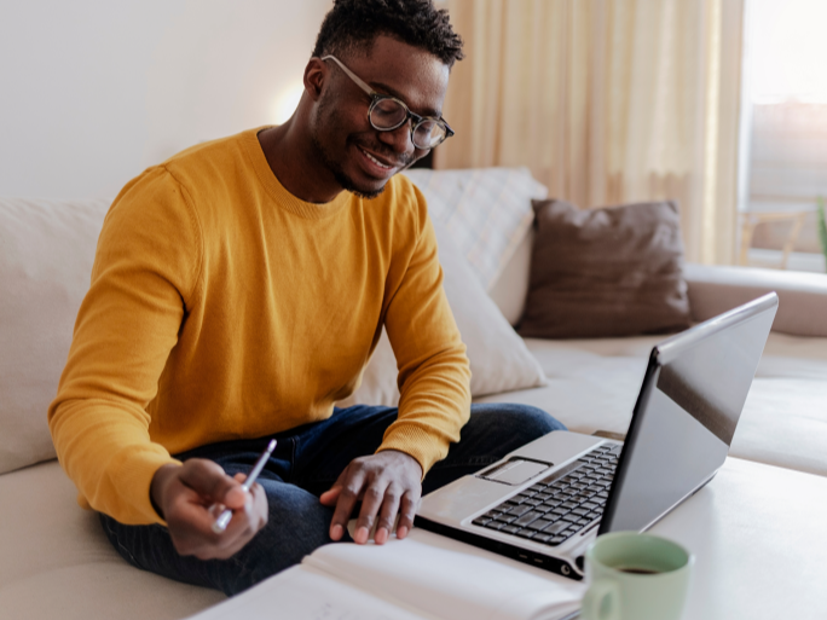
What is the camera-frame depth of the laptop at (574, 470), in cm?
80.7
